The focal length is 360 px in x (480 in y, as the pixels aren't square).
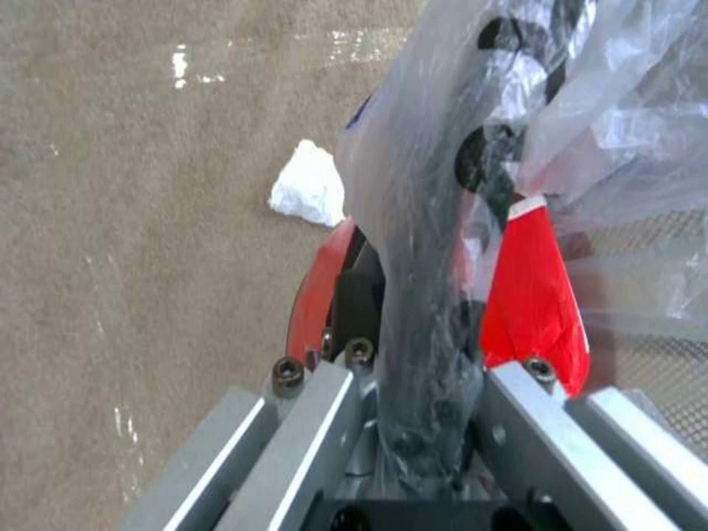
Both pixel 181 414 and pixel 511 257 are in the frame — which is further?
pixel 181 414

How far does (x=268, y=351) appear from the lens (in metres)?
0.454

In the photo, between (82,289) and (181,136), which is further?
(181,136)

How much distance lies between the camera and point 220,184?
454mm

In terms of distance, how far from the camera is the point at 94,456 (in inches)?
14.52

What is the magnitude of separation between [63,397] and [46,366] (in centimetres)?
2.9

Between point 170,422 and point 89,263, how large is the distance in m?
0.157

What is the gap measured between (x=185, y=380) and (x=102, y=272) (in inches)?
4.93

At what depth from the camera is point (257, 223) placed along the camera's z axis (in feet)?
1.534

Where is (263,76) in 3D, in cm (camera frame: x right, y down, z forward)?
(-12.3, -19.5, 49.6)

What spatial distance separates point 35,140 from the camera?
1.255 ft

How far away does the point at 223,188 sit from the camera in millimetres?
455

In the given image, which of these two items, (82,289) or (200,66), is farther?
(200,66)

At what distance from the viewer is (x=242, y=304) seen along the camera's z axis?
448mm

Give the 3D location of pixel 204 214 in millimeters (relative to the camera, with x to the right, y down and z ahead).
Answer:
(-182, -47, 442)

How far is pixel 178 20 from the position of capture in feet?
1.505

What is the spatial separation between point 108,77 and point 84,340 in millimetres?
227

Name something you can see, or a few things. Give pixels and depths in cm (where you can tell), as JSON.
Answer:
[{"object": "bag", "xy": [420, 222]}, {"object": "white wad", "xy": [309, 184], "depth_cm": 47.3}]
